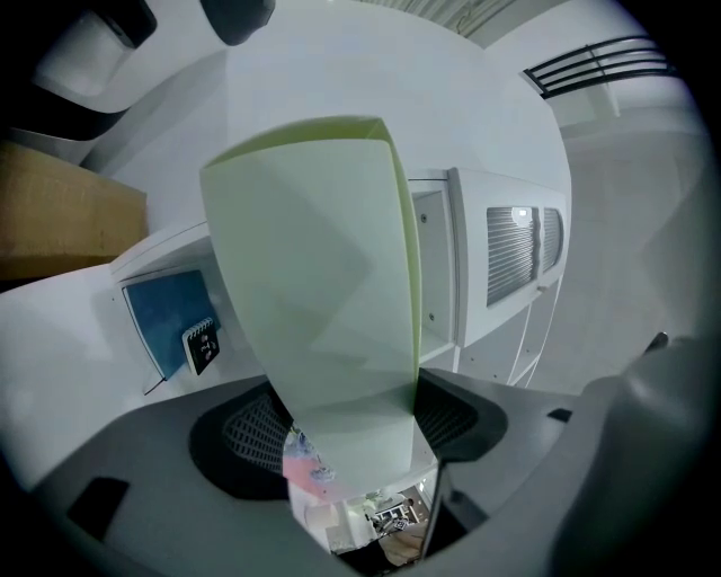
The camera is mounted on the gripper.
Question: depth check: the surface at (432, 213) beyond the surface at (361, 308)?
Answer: yes

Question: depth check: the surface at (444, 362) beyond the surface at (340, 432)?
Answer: yes

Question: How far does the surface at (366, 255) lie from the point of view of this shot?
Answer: 5.1 centimeters

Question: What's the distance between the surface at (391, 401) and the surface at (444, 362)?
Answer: 32.9 centimeters

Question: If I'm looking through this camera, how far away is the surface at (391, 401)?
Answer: 6.8 centimeters

